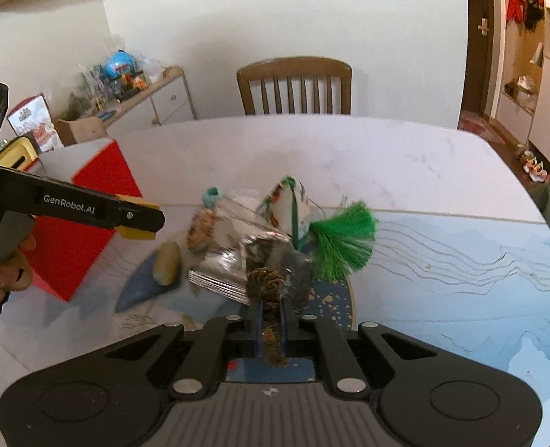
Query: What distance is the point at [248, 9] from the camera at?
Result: The point at [248, 9] sits about 89 centimeters away.
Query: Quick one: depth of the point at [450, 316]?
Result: It's 21 centimeters away.
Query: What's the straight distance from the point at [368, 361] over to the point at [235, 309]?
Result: I get 19 centimeters.
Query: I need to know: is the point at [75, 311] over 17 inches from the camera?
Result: no
